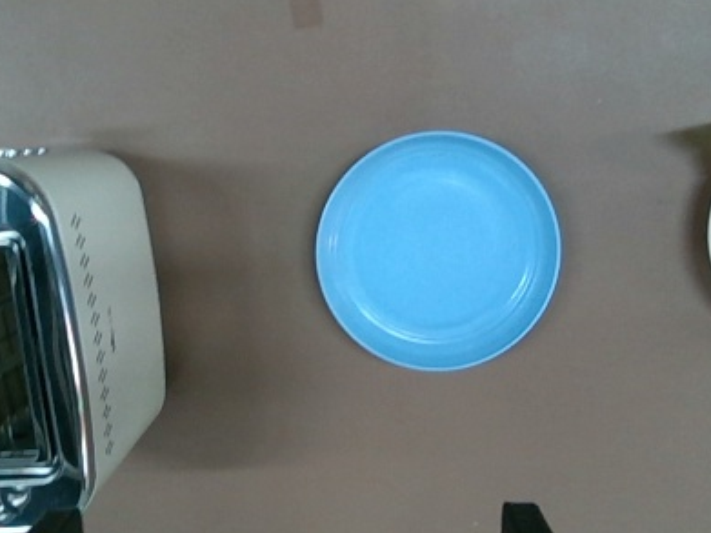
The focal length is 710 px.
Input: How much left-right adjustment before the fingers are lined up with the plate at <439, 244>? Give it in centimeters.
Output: From here, 9.1 cm right.
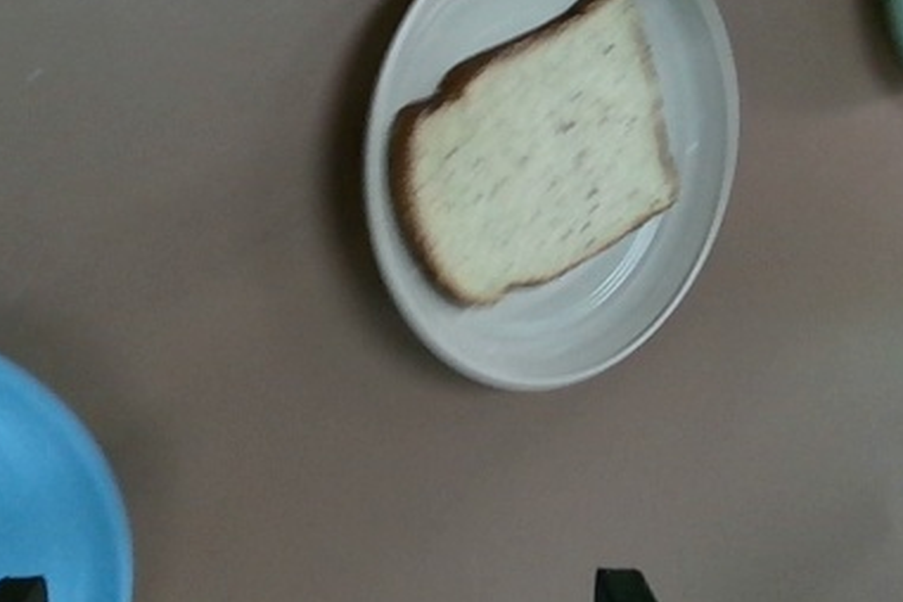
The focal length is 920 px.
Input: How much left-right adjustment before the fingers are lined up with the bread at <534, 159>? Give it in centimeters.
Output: From here, 7.1 cm right.
